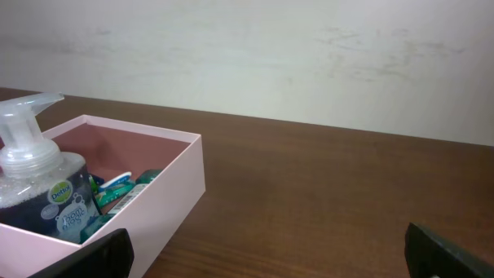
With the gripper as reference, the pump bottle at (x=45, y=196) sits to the left.
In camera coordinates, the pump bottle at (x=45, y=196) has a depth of 24.3 cm.
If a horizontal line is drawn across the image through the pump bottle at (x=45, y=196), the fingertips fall below it.
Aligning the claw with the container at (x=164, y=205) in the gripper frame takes 10.3 cm to the left and 10.6 cm down.
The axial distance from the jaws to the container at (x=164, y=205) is 16.1 cm.
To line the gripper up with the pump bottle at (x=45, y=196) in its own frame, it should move 19.9 cm to the left and 7.2 cm down.
